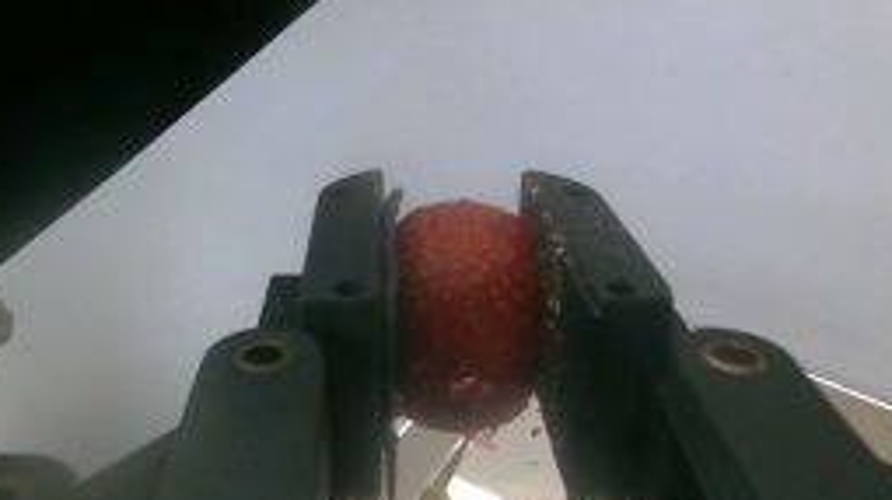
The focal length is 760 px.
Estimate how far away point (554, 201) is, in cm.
9.7
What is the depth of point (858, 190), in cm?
25.7
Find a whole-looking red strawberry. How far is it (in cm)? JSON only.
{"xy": [463, 250], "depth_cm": 9.3}
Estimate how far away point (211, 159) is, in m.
0.464
